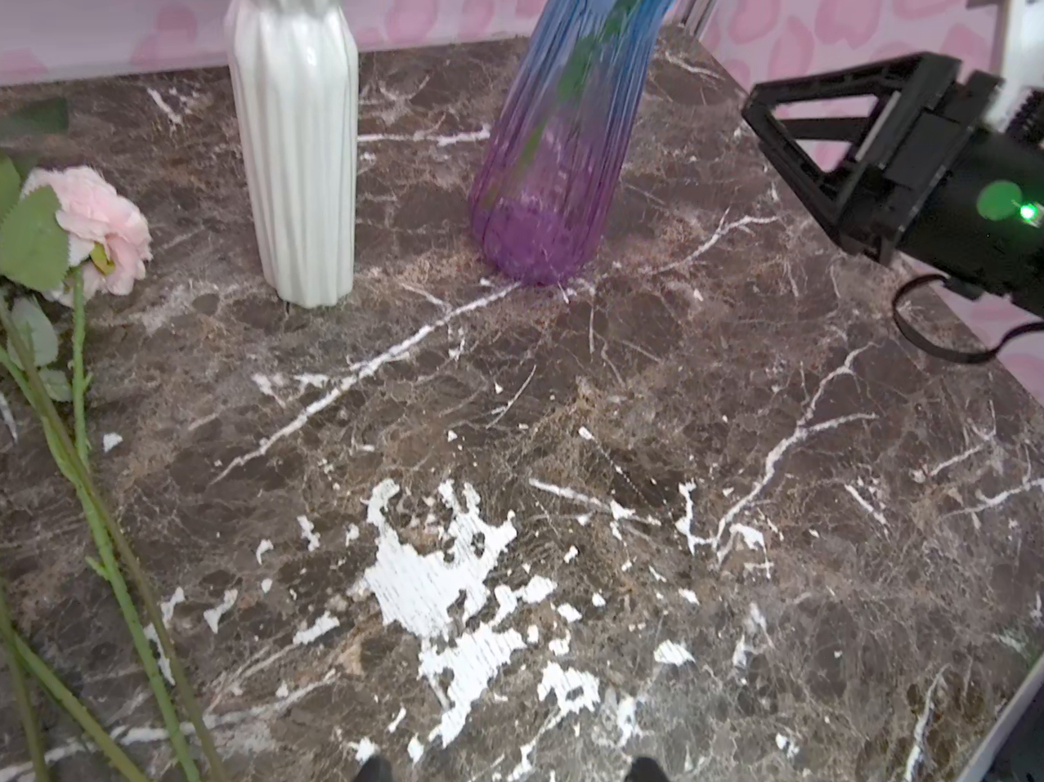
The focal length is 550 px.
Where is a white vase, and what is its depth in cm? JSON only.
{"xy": [295, 149], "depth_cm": 27.5}
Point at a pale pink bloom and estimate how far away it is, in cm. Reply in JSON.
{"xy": [98, 229], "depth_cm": 30.8}
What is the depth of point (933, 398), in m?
0.51
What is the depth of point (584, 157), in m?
0.35
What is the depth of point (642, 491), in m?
0.38
